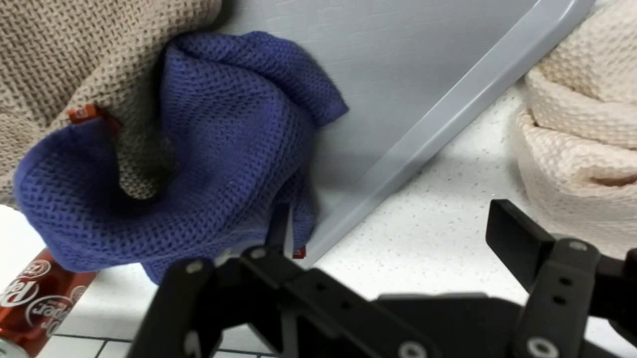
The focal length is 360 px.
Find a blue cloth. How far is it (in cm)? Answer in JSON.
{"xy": [249, 95], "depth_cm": 22.4}
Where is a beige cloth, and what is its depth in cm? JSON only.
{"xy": [576, 128], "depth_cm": 21.0}
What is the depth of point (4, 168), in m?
0.234
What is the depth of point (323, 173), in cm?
29.2
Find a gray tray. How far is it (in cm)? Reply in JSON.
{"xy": [421, 58], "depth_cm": 23.3}
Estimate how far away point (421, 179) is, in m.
0.290
